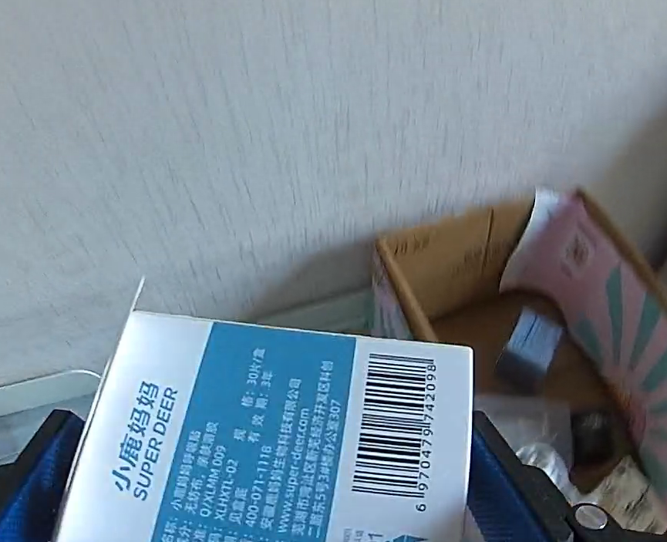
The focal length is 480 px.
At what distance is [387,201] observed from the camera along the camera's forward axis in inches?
11.74

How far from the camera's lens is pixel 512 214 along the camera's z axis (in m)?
0.323

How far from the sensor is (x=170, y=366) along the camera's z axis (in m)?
0.097

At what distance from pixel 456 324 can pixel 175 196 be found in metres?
0.208

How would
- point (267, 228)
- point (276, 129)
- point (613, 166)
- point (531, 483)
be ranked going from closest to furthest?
point (531, 483)
point (276, 129)
point (267, 228)
point (613, 166)

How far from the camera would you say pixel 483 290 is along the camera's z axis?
350 millimetres

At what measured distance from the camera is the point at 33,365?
27.7cm

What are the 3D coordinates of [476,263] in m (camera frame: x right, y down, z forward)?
(0.107, -0.006, 0.342)

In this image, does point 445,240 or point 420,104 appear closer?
point 420,104

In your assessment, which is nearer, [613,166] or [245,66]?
[245,66]

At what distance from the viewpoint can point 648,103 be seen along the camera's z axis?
0.320m

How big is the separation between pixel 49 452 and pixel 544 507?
0.101 m

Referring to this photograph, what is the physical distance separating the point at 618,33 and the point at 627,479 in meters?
0.290

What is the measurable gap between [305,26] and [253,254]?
0.469 feet

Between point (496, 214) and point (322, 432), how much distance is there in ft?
0.866

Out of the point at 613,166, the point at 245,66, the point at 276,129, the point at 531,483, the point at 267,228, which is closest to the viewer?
the point at 531,483

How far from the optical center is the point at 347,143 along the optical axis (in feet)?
0.835

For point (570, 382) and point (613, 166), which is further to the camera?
point (613, 166)

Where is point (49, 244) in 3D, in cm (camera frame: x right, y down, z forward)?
(-15.2, -1.5, 22.4)

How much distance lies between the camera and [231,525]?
7.9 centimetres

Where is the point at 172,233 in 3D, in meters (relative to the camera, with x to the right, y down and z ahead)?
(-0.089, -0.021, 0.254)

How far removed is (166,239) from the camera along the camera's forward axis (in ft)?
0.838

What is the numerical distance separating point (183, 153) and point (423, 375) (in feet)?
0.568
